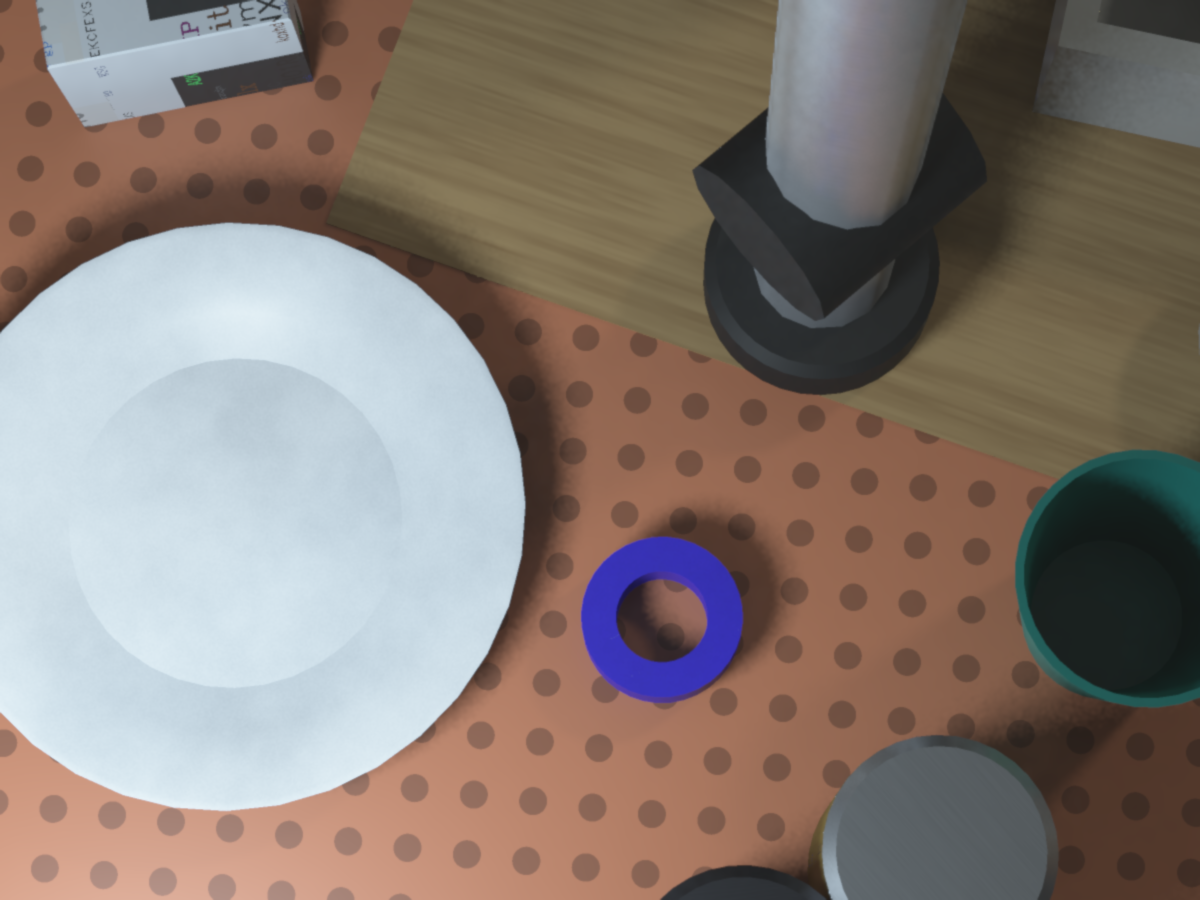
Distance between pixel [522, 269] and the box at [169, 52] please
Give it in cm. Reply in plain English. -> Somewhere around 14.8cm.
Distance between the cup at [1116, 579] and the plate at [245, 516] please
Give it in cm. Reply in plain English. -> Somewhere around 30.9cm.
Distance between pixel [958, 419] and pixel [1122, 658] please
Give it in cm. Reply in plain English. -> Somewhere around 10.3cm.
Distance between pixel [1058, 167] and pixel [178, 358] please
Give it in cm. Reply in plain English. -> Somewhere around 32.5cm.
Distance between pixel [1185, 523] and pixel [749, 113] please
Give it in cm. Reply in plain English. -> Somewhere around 22.1cm.
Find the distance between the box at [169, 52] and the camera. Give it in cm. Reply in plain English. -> Depth: 105.9cm.
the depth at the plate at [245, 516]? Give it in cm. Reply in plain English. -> 108.6cm, roughly.
